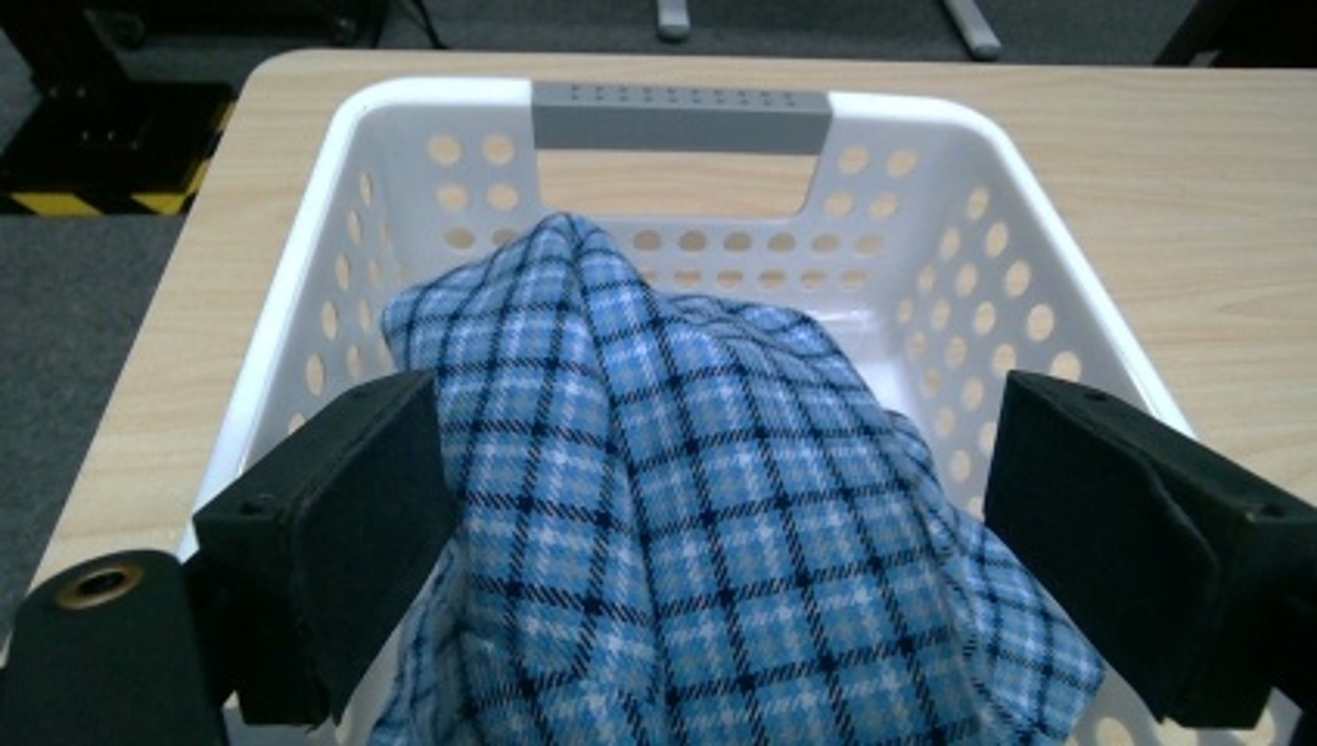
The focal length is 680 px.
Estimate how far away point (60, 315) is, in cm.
95.5
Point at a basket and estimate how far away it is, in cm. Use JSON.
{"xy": [967, 234], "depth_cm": 18.7}
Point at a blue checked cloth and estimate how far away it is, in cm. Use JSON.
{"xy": [700, 514], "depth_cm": 9.7}
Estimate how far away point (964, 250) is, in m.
0.188
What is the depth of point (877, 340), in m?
0.228
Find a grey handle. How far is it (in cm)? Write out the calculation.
Pixel: (678, 116)
Edge pixels: (531, 114), (826, 124)
Span in pixels = √((826 - 531)² + (124 - 114)²) = 295 px
True span ≈ 7.9 cm
Distance from the camera = focal length × true span / span in pixels = 680 × 7.9 / 295 = 18.2 cm
